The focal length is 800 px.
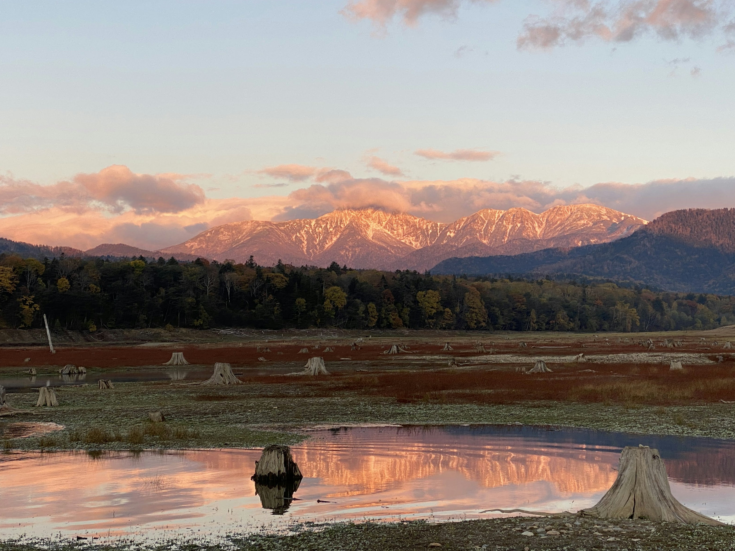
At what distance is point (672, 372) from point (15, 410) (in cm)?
5123

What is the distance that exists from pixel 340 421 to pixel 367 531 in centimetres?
2330

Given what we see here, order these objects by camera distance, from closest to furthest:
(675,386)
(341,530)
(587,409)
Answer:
(341,530) → (587,409) → (675,386)

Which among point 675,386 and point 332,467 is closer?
point 332,467

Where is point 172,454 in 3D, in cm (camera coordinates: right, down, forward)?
(-750, 688, 3119)

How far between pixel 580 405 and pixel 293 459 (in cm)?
2542

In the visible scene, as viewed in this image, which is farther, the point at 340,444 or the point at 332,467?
the point at 340,444

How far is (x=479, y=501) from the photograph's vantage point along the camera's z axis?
2278 cm

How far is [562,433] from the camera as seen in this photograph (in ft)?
119

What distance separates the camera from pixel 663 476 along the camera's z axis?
19344mm

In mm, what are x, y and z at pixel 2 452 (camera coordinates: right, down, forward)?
(-14388, 6978, 31963)

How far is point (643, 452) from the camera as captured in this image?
1917 centimetres

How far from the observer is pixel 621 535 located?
1733cm

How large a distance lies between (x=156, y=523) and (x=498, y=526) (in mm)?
8345

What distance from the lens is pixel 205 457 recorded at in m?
30.3

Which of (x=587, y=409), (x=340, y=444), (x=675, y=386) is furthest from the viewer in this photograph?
(x=675, y=386)

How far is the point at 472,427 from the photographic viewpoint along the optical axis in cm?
3936

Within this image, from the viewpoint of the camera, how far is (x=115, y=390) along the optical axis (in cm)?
6248

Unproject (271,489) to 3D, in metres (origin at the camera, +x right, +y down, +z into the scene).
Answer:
(-2.88, 6.46, 24.47)

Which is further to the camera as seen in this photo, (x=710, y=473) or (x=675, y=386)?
(x=675, y=386)

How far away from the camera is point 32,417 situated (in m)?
44.5

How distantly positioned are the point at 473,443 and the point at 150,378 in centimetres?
5149

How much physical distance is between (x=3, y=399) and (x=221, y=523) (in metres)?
31.3
